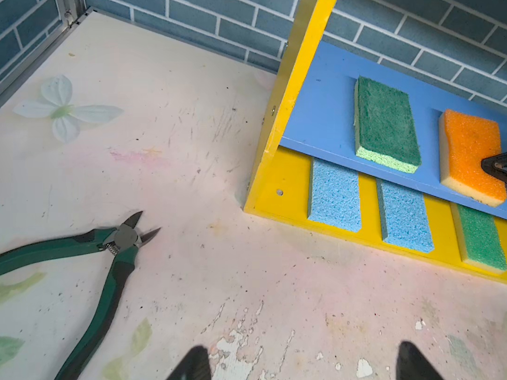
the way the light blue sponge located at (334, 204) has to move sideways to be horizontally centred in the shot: left.
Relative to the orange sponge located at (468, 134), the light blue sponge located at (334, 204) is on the left in the image.
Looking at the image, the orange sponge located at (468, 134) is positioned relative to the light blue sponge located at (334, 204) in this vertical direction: up.
